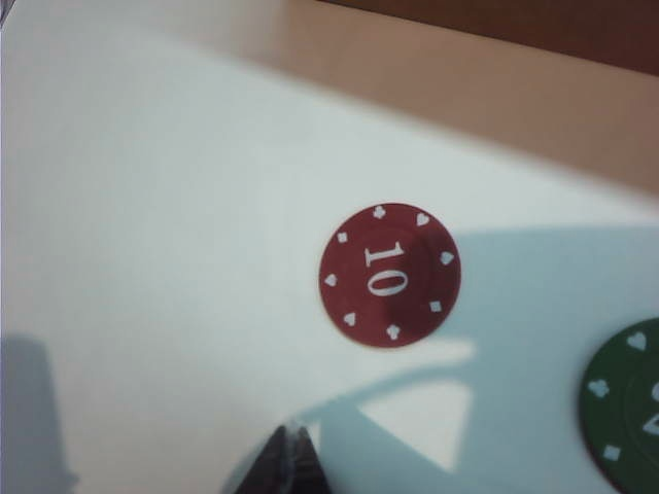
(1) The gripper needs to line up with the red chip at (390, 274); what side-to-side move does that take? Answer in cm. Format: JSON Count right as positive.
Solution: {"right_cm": 2.3}
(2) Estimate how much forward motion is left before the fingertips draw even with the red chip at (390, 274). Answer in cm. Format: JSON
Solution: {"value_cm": 4.0}
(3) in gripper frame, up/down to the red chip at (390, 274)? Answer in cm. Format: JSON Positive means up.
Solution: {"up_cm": 1.0}
